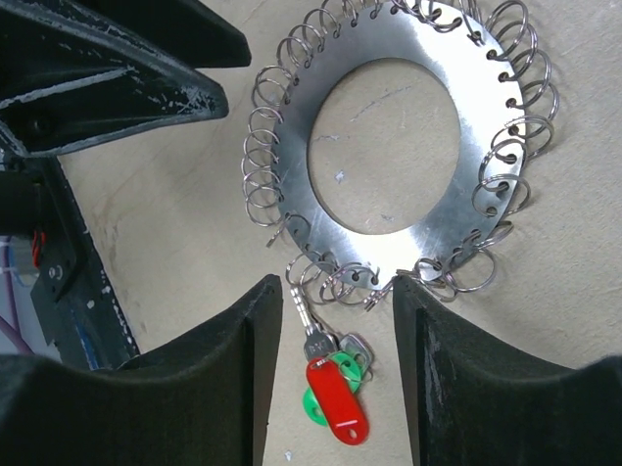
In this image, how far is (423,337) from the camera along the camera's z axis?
0.09 metres

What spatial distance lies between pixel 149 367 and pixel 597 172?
16.1 centimetres

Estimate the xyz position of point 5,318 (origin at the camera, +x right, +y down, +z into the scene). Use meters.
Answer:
(-0.346, 0.097, 0.502)

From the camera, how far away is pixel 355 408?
0.21 meters

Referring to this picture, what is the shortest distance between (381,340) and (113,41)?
166 mm

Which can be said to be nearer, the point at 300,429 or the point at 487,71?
the point at 487,71

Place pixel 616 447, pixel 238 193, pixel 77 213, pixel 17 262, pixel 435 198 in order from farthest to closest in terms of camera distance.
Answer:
pixel 17 262 → pixel 77 213 → pixel 238 193 → pixel 435 198 → pixel 616 447

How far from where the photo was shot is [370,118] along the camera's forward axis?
213 millimetres

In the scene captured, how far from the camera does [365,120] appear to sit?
0.21 meters

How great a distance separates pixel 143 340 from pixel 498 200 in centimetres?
28.9

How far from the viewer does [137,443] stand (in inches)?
2.07

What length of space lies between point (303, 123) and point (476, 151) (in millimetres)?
101

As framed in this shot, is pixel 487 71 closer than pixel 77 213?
Yes

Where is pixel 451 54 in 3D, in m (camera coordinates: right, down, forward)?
(0.062, -0.080, 0.186)

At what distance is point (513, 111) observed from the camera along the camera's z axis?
16.9cm

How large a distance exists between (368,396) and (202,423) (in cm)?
16.4

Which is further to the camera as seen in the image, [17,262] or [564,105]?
[17,262]

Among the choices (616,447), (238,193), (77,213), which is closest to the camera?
(616,447)

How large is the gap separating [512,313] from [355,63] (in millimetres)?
143

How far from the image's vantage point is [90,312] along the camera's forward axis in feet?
1.29

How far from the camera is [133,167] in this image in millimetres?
354

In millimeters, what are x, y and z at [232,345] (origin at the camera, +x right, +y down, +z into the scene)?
(-16, 23, 86)

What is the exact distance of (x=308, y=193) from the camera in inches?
9.35
